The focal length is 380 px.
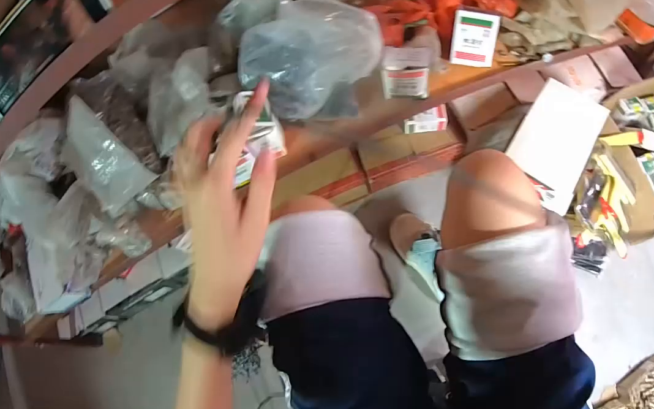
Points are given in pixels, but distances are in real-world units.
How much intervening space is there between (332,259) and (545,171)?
18.43 inches

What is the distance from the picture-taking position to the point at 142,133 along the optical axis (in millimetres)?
654

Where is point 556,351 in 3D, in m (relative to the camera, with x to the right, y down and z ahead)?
(0.232, 0.154, 0.317)

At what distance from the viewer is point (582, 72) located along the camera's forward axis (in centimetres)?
73.1

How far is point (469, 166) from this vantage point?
36.4 cm

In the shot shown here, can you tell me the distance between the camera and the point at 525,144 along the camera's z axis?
0.611 meters

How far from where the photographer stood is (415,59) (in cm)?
54.4

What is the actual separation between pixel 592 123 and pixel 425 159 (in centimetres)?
38.1

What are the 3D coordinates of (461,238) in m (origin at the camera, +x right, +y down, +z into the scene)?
(0.136, 0.034, 0.365)

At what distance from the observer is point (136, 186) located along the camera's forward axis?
547 millimetres

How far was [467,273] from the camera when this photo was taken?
1.153ft

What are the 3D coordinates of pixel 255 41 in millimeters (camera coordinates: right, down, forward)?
(-125, -252, 549)

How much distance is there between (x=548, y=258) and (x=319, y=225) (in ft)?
0.744

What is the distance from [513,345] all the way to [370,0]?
0.591 metres

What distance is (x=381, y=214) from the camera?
92.5cm

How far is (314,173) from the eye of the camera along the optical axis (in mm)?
824
